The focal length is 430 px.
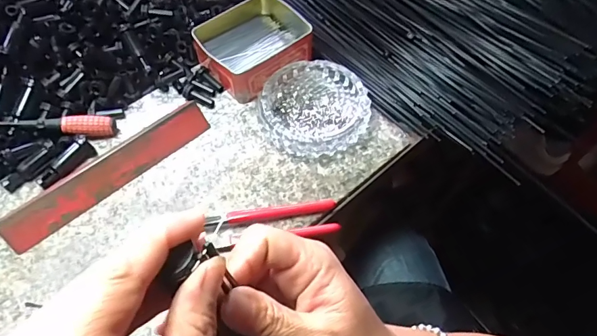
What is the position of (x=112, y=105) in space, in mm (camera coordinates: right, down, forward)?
(-222, -75, 503)

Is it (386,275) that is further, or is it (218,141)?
(386,275)

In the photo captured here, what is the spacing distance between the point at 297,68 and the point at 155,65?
0.566ft

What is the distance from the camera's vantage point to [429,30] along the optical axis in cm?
53.7

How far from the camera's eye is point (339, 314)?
21.2 centimetres

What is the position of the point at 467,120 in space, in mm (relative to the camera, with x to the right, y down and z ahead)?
(193, -54, 492)

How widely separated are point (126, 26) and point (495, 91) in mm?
442

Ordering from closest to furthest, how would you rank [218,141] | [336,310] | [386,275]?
[336,310] < [218,141] < [386,275]

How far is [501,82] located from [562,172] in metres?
0.94

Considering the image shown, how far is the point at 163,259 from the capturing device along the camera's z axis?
0.15 m

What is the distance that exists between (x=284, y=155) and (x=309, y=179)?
0.135 ft

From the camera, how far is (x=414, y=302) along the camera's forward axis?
518mm

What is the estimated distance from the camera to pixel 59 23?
49.5 cm

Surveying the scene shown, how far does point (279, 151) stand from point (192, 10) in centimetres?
24.0

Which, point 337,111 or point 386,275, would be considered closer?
point 337,111

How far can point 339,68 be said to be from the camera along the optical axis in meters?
0.50

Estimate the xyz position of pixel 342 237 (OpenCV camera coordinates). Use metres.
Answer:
(0.115, 0.182, 1.114)

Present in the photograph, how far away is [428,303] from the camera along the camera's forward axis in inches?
20.33

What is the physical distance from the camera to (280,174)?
0.46m

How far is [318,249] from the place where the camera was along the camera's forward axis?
0.742 ft

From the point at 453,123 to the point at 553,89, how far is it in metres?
0.11

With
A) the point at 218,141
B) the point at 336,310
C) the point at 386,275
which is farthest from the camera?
the point at 386,275

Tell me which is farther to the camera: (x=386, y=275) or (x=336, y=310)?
(x=386, y=275)
